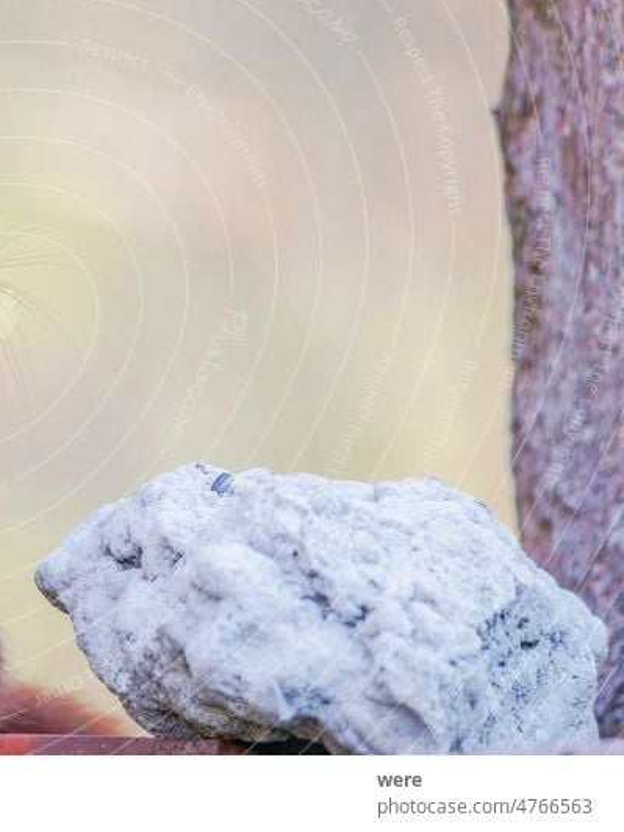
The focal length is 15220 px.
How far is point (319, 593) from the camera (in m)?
4.29
